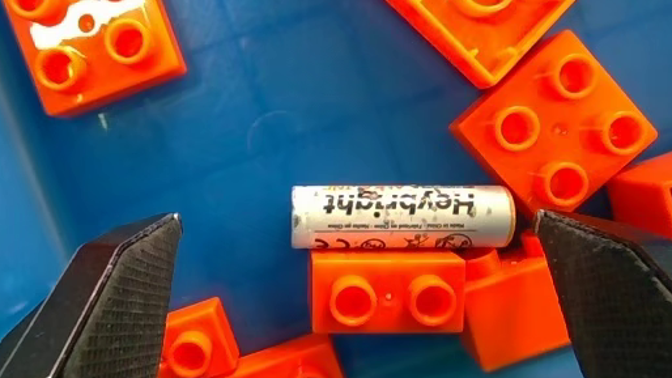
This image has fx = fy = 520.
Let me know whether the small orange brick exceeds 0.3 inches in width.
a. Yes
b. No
a. Yes
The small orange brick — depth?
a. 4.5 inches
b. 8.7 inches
a. 4.5 inches
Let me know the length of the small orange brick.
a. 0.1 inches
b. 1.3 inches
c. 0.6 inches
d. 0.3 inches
b. 1.3 inches
